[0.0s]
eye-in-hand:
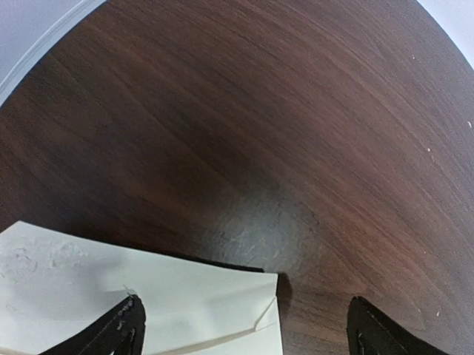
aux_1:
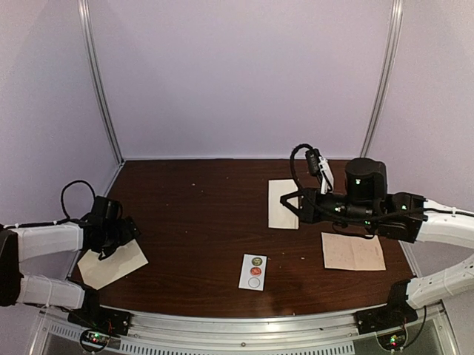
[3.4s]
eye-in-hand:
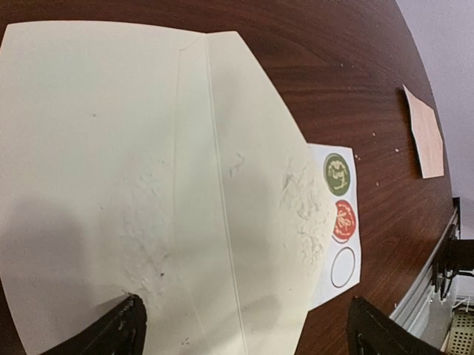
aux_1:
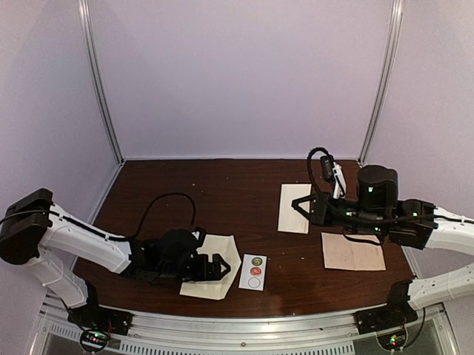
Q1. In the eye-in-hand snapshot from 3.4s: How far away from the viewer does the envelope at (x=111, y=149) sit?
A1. That's 96mm.

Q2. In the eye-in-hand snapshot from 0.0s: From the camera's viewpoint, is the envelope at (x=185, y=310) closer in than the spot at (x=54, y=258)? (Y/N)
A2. N

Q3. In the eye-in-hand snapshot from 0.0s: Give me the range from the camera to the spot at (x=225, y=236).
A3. Approximately 121mm.

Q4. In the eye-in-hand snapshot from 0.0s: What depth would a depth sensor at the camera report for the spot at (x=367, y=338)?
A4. 73mm or so.

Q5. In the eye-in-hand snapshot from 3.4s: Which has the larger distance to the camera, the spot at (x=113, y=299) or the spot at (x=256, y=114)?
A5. The spot at (x=256, y=114) is further away.

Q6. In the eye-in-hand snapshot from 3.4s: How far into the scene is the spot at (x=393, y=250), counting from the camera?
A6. Depth: 230mm.

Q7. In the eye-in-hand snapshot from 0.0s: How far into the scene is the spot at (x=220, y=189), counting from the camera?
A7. The spot at (x=220, y=189) sits about 124mm away.

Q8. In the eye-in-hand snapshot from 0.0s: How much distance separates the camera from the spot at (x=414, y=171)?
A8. The spot at (x=414, y=171) sits about 171mm away.

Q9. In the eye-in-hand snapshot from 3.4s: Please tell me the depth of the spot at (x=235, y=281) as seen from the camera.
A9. Maybe 122mm.

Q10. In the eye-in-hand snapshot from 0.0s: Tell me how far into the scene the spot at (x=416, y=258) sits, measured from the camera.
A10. It's 159mm away.

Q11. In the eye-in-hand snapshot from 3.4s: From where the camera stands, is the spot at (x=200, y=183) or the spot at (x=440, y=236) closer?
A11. The spot at (x=200, y=183), I think.

